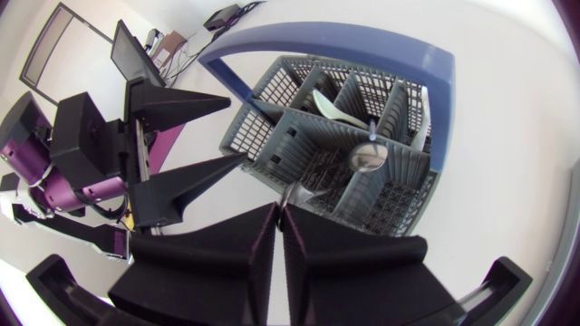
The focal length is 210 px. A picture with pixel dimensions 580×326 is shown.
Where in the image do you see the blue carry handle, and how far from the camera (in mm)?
(344, 38), 74 mm

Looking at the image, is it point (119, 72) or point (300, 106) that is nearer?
point (300, 106)

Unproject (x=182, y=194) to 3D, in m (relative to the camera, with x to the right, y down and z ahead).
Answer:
(-0.072, 0.030, 0.135)

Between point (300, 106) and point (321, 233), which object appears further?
point (300, 106)

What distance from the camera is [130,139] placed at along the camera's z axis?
13.0cm

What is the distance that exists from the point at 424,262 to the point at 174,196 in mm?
261

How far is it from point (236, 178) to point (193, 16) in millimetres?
1437

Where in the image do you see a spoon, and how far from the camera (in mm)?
[368, 156], 157 mm

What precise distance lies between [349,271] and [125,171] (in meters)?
0.154

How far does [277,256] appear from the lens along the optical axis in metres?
0.271

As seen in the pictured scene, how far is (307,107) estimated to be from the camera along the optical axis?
0.238 m

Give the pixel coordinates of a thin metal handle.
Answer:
[289, 192]

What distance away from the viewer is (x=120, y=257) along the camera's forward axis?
0.296 meters

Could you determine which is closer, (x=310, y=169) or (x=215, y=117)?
(x=310, y=169)

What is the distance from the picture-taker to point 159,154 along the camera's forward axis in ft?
2.035

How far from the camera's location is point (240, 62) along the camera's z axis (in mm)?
561

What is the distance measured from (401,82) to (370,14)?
339 millimetres

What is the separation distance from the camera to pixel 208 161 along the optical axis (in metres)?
0.144

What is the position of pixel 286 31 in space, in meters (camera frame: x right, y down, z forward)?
(0.003, -0.063, 0.093)

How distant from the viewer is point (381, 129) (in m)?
0.162
